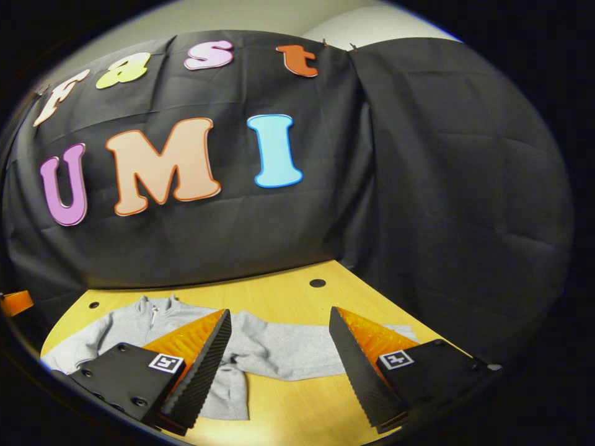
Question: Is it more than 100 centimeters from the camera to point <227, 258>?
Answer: no

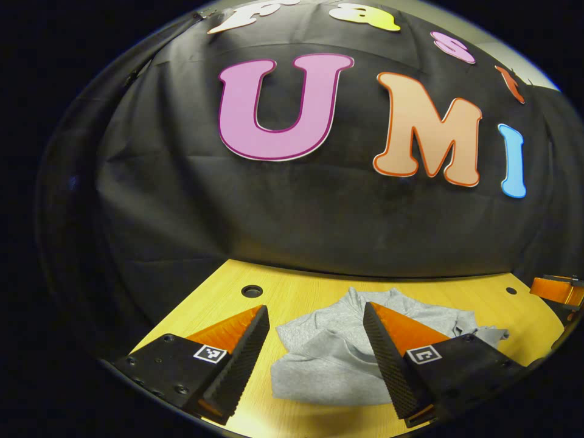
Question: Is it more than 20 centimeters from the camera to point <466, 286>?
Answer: yes

